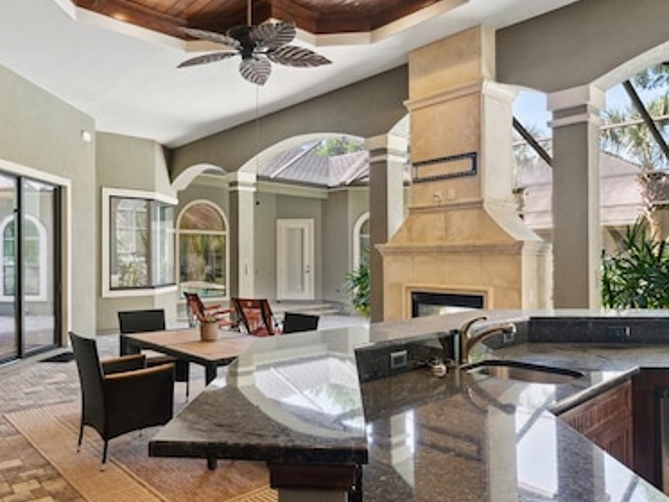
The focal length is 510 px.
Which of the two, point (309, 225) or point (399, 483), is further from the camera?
point (309, 225)

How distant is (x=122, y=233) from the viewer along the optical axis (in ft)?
26.7

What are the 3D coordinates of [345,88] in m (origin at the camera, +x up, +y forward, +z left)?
(1.96, 6.26, -0.11)

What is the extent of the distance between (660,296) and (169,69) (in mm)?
5014

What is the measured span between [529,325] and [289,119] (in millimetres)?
4873

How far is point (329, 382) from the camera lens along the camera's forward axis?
139cm

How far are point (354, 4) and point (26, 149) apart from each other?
155 inches

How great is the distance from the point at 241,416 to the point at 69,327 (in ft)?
21.3

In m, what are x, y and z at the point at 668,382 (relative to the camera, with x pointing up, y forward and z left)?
(-0.57, 2.38, -1.44)

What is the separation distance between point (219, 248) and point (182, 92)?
5.73 meters

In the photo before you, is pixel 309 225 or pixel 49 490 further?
pixel 309 225

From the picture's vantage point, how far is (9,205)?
18.0ft

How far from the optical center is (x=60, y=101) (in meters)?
6.25

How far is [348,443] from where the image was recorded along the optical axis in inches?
36.3

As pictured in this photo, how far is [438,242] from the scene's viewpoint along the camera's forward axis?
16.2 feet

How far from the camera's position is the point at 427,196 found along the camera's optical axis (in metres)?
5.08

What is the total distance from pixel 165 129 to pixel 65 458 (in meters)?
5.78

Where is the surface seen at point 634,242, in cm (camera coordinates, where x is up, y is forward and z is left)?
(7, 458, -250)

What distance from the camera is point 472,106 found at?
4.73 metres

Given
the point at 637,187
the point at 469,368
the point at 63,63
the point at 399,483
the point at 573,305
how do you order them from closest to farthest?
the point at 399,483
the point at 469,368
the point at 573,305
the point at 63,63
the point at 637,187

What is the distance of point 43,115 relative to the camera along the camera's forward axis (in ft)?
19.4

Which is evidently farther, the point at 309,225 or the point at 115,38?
the point at 309,225

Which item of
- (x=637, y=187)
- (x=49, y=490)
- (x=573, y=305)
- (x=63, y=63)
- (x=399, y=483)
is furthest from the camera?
(x=637, y=187)
